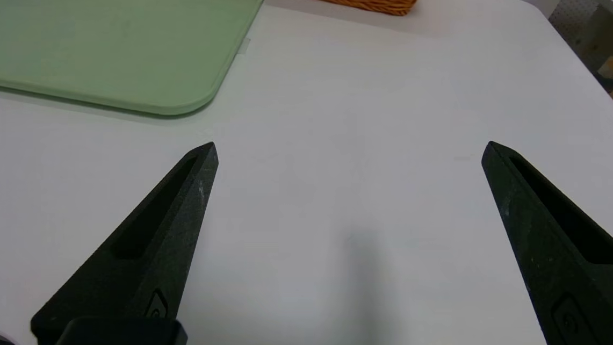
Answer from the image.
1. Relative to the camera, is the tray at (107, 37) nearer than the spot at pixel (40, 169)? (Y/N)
N
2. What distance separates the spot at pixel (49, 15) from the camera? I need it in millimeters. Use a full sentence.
The distance between the lens and the spot at pixel (49, 15) is 318 mm.
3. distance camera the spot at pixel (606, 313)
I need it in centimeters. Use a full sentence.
Looking through the camera, the spot at pixel (606, 313) is about 6.2 cm away.
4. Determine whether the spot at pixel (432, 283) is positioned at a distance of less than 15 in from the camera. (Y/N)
Y
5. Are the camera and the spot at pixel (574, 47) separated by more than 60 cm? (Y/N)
Y
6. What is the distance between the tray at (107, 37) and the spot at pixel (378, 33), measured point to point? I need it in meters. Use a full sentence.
The tray at (107, 37) and the spot at pixel (378, 33) are 0.272 m apart.
